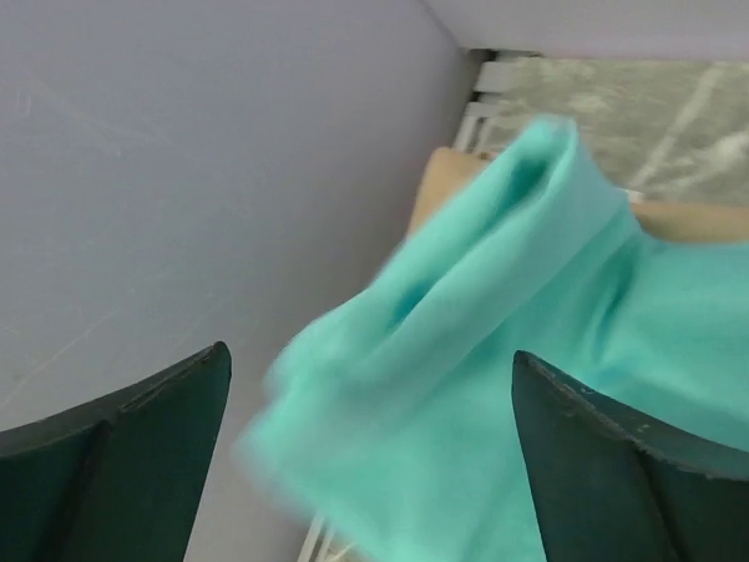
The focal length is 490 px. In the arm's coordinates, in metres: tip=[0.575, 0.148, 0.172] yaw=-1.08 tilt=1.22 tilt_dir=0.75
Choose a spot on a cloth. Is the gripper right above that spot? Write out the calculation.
Cloth: pixel (644, 318)
Spot straight below the gripper: (535, 391)
Error right in the image: about 0.062 m
Error up in the image: about 0.026 m
Image right, in the arm's axes = (cos(yaw), sin(yaw)) = (cos(-1.08), sin(-1.08)) = (0.471, -0.882)
Image up, in the arm's axes = (-sin(yaw), cos(yaw)) = (0.882, 0.471)
Move = error right * image right + error up * image up = 0.062 * (0.471, -0.882) + 0.026 * (0.882, 0.471) = (0.052, -0.042) m
Goal = tip + move = (0.575, 0.148) + (0.052, -0.042) = (0.627, 0.106) m
Distance to move = sqrt(0.052^2 + (-0.042)^2) = 0.067 m
Lined up (within 0.02 m)? 0.067 >= 0.02, so no
